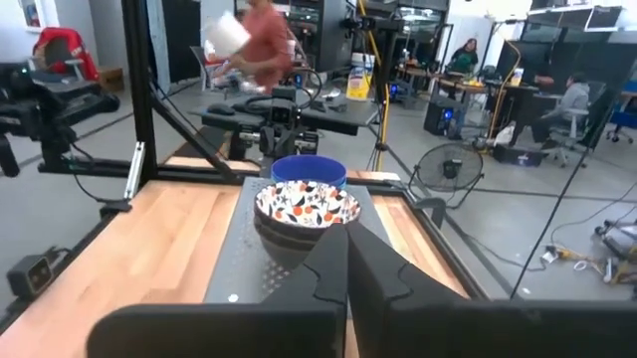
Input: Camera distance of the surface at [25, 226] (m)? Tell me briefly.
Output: The surface at [25, 226] has a depth from the camera of 1.954m.
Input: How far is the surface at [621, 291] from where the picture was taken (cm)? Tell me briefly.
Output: Measured from the camera, the surface at [621, 291] is 204.3cm away.
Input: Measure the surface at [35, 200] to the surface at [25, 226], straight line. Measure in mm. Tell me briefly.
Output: Measured point to point, the surface at [35, 200] and the surface at [25, 226] are 356mm apart.
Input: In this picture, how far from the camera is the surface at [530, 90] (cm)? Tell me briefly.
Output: The range from the camera to the surface at [530, 90] is 425.6cm.
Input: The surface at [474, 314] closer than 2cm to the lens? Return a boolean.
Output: False
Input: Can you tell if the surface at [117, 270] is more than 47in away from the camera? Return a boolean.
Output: False
